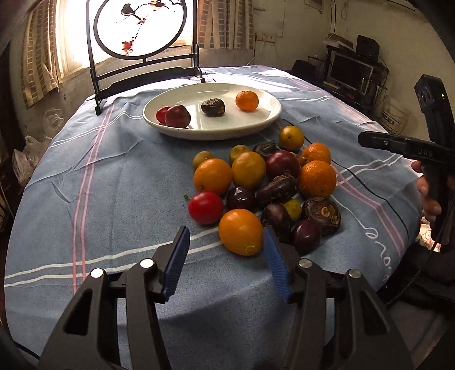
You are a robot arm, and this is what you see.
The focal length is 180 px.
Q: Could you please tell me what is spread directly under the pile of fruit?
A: A blue-grey striped tablecloth
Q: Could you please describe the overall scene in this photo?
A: A table covered with a blue-grey striped cloth has a pile of orange, red and dark round produce on it, with a pale oval dish behind. Black gripper fingers reach in from the bottom edge, and a hand holds another black device at the right. A bright window with curtains and a round decorated panel are in the background.
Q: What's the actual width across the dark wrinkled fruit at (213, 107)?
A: 4.4 cm
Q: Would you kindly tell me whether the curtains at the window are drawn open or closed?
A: The curtains are drawn open.
